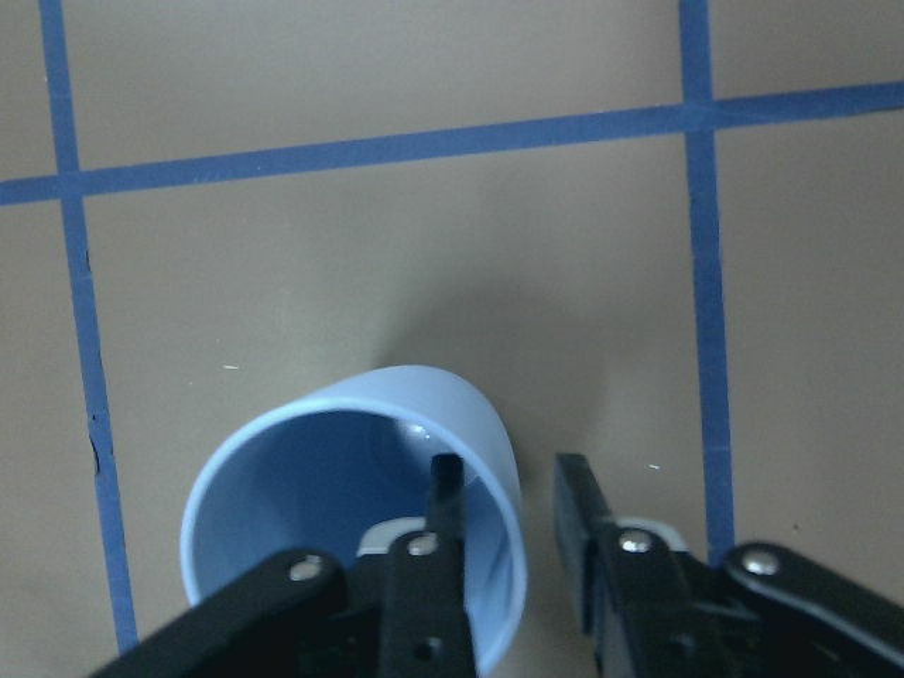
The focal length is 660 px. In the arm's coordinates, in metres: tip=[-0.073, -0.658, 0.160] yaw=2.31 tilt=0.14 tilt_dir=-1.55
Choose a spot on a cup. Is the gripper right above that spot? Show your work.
Cup: pixel (331, 465)
Where the gripper would land: (511, 497)
Error right in the image: about -0.061 m
Error up in the image: about -0.008 m, after correcting for the viewing angle (in raw pixels, the point is above the landing spot)
Image right, in the arm's axes = (cos(yaw), sin(yaw)) = (cos(2.31), sin(2.31)) = (-0.674, 0.739)
Image up, in the arm's axes = (-sin(yaw), cos(yaw)) = (-0.739, -0.674)
Move = error right * image right + error up * image up = -0.061 * (-0.674, 0.739) + (-0.008) * (-0.739, -0.674) = (0.047, -0.040) m
Target = tip + move = (-0.073, -0.658) + (0.047, -0.040) = (-0.026, -0.698) m
Length of the move = sqrt(0.047^2 + (-0.040)^2) = 0.062 m
Lined up (within 0.02 m)? 0.062 >= 0.02, so no
